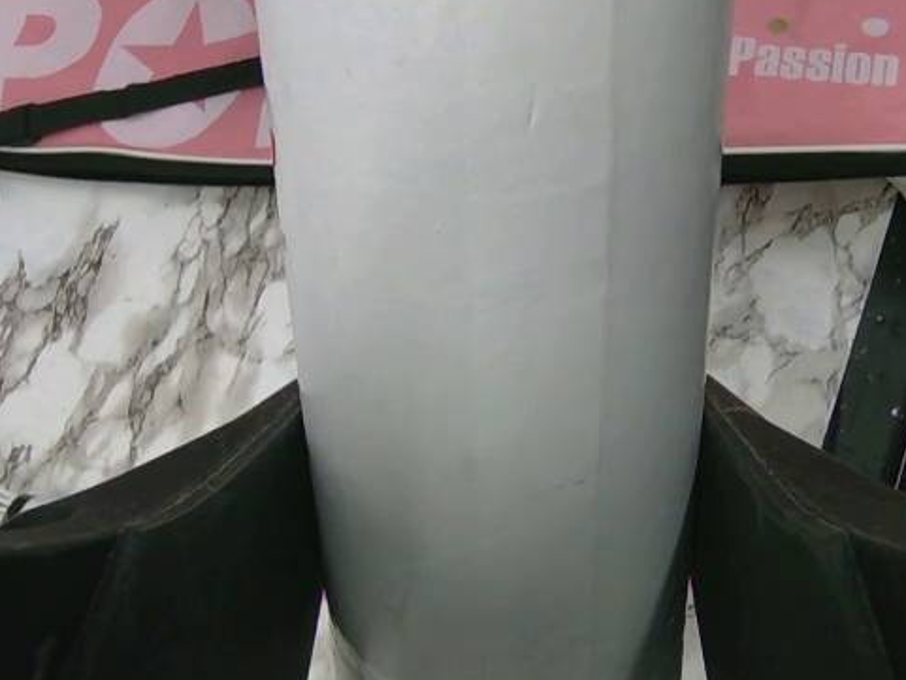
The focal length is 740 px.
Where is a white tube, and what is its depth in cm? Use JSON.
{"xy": [494, 4], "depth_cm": 7.2}
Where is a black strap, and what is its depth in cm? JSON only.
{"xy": [21, 127], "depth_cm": 39.6}
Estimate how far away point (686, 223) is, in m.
0.090
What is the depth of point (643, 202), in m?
0.084
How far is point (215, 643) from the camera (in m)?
0.085
